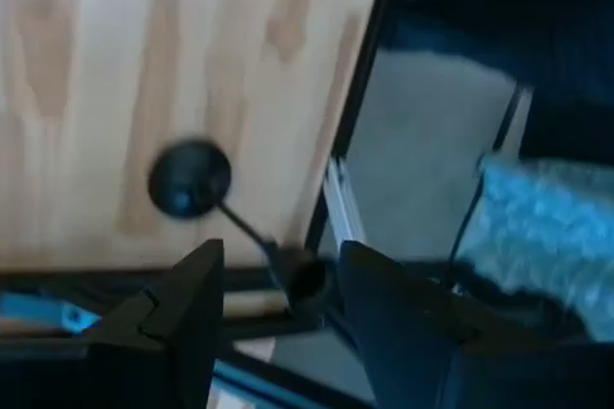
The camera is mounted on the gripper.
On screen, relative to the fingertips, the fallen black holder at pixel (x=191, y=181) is higher.
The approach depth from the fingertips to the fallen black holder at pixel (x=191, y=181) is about 19.9 centimeters.
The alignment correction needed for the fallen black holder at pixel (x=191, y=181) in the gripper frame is 5.4 centimeters to the left and 4.8 centimeters down.
